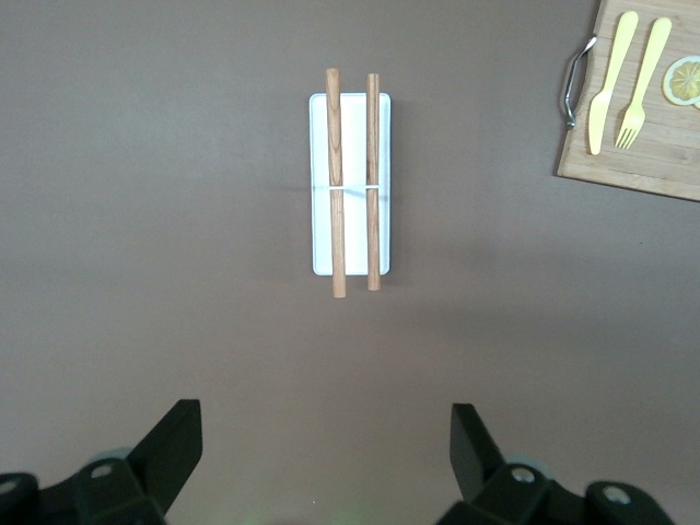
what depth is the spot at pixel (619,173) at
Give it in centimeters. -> 56.2 cm
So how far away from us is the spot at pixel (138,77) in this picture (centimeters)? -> 55.0 cm
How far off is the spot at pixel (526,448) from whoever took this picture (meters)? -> 0.652 m
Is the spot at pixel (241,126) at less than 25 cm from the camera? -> no
